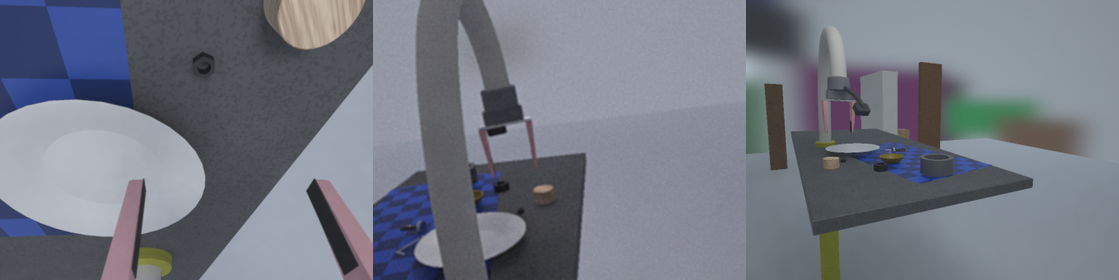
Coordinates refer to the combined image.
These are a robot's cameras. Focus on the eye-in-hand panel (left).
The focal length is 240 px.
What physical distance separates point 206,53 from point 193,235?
11.56 inches

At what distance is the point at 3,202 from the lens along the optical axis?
0.30m

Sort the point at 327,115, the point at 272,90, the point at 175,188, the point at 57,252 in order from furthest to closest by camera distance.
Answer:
the point at 57,252 → the point at 175,188 → the point at 327,115 → the point at 272,90

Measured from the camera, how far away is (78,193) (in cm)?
28.4

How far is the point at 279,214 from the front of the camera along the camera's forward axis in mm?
1810

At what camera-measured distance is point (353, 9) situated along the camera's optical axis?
138 mm

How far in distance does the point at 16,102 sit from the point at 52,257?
0.32 metres

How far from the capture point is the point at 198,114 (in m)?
0.22

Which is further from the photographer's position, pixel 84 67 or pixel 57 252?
pixel 57 252

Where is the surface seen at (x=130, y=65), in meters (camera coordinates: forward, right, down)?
(0.186, -0.043, -0.057)

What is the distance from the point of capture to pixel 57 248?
387 millimetres

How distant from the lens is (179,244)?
0.40 m

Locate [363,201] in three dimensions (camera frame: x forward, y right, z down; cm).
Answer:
(175.1, 128.3, 44.4)

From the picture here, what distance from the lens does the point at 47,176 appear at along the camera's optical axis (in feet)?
0.86

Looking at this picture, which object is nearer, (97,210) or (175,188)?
(175,188)

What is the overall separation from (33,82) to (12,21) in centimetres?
4.5

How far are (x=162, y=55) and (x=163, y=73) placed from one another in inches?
0.58
